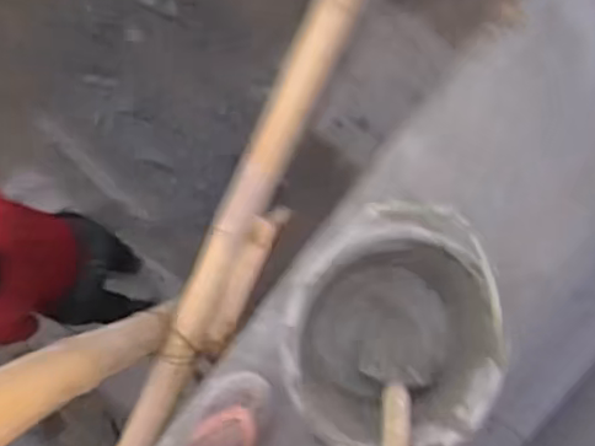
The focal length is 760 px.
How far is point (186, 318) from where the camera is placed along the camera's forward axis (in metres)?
1.284

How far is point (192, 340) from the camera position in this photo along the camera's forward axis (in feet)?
4.219

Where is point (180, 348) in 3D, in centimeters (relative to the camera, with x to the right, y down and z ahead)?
(-20.4, 21.7, 127.3)

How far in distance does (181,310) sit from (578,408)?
685 millimetres

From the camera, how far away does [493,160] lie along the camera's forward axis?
118.9 cm

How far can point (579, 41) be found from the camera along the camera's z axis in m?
1.138

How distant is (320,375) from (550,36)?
588 mm

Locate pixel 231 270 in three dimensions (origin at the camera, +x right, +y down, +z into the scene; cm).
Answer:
(-11.5, 8.4, 127.8)

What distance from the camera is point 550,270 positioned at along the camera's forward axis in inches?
48.23

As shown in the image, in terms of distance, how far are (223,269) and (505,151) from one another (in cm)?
48.5

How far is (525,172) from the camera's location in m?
1.192

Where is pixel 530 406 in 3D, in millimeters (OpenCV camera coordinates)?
(422, 340, 1404)

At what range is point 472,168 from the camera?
1190 mm

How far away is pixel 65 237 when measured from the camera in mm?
2160

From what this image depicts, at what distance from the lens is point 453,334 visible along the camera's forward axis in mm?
1086
